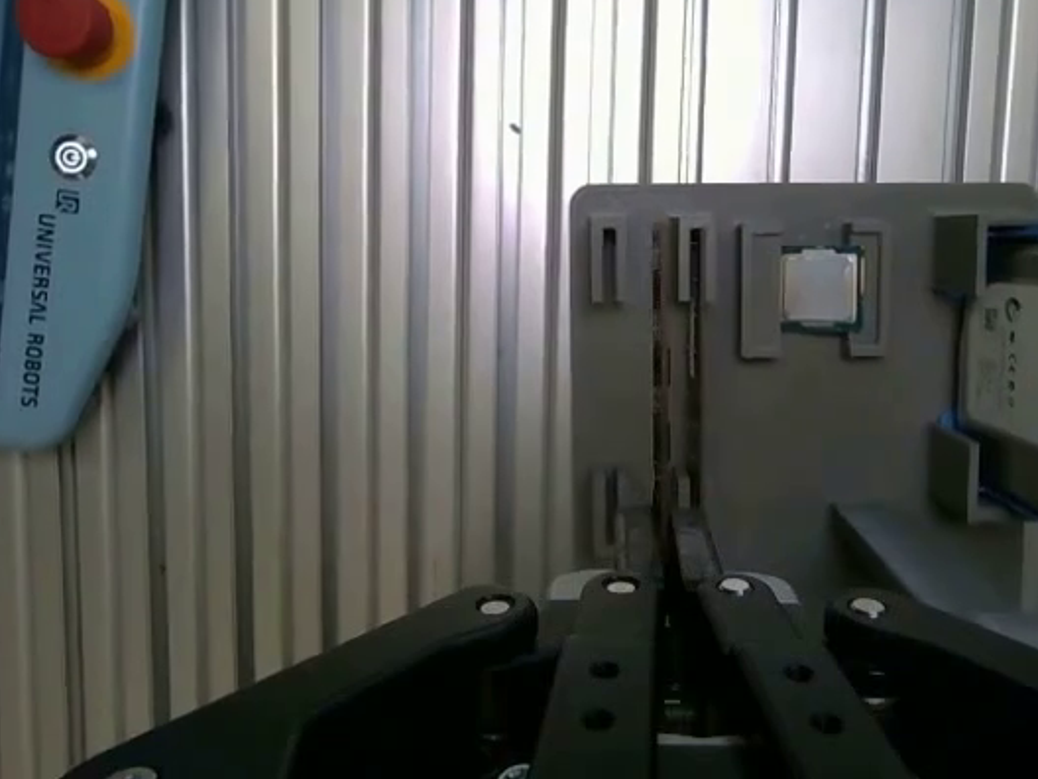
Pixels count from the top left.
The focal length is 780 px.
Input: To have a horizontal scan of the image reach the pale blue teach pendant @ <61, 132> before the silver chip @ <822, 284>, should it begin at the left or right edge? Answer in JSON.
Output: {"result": "left"}
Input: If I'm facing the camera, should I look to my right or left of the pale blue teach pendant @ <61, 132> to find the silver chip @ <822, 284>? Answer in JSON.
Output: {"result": "left"}
